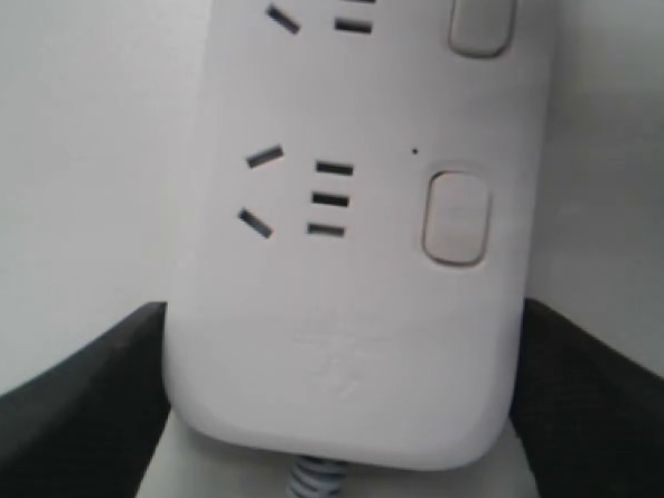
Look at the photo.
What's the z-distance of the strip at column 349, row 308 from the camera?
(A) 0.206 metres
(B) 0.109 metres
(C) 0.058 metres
B
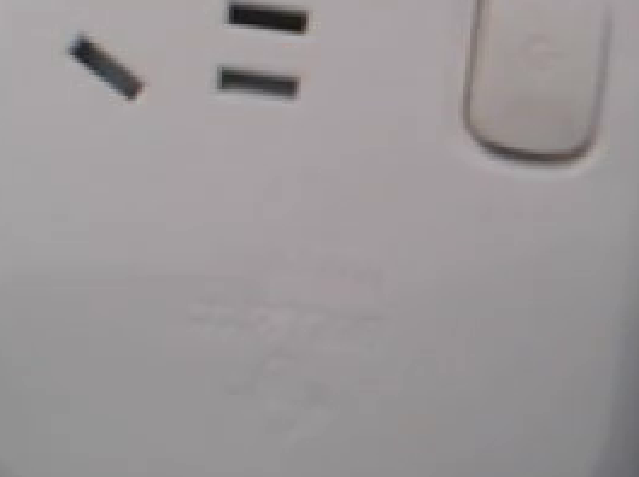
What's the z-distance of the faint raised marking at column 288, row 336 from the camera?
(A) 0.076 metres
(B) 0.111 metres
B
